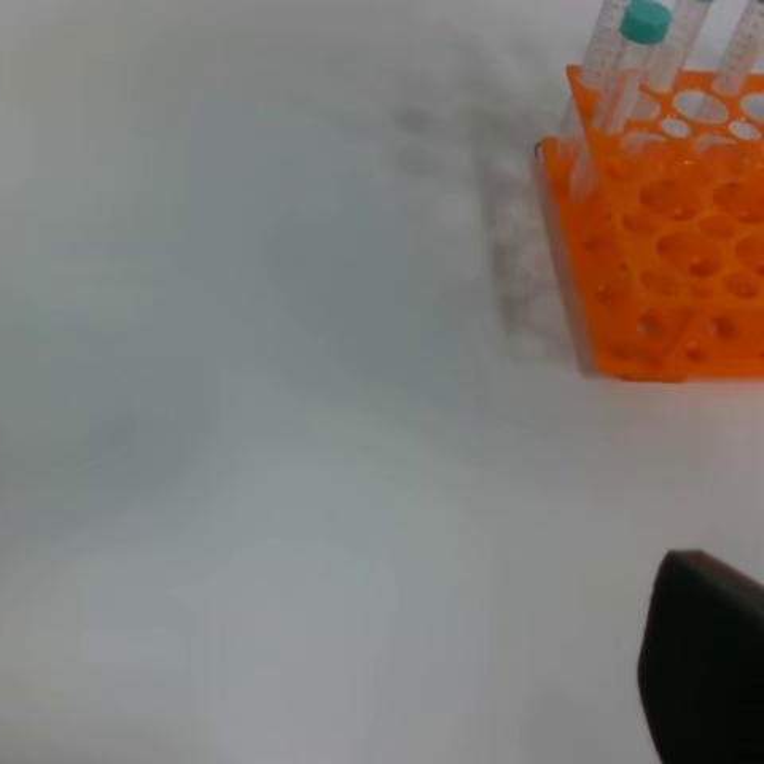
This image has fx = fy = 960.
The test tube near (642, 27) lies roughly 429 mm from the fingertips.
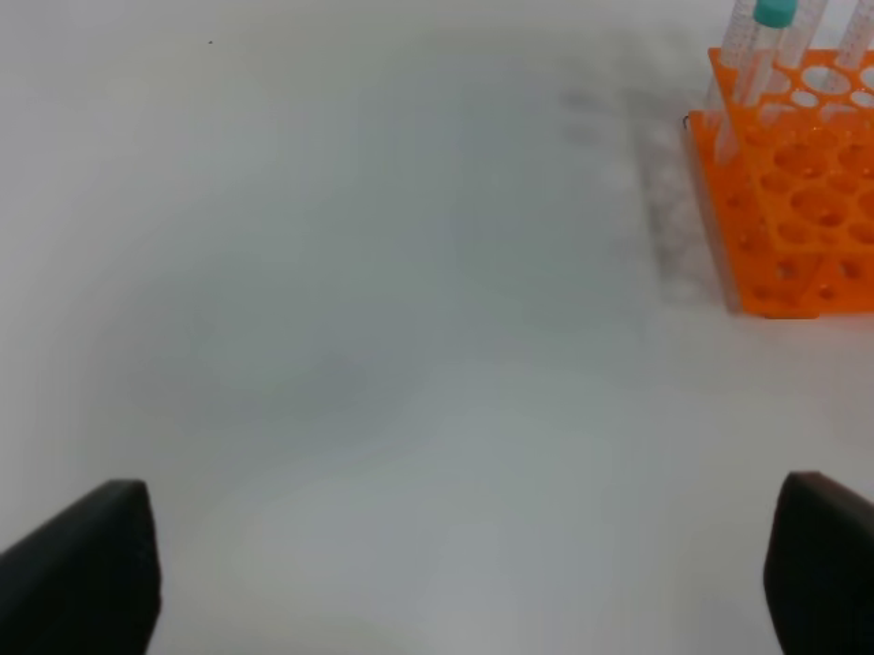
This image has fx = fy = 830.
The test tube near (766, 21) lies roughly 432 mm from the fingertips.
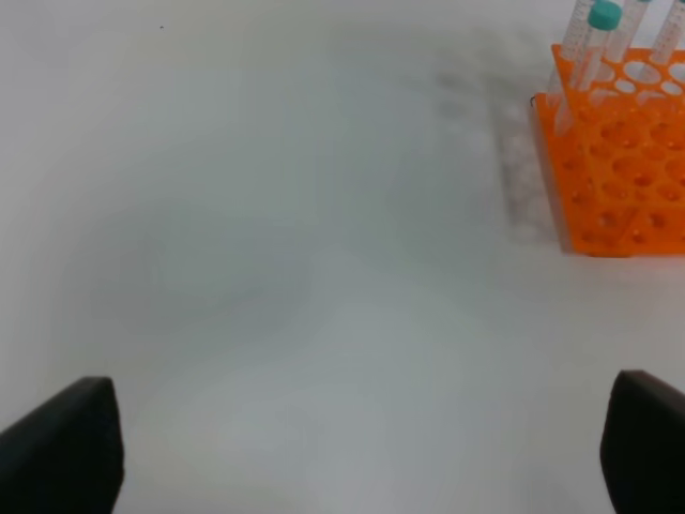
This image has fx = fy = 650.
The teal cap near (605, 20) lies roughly 431 mm from the fingertips.
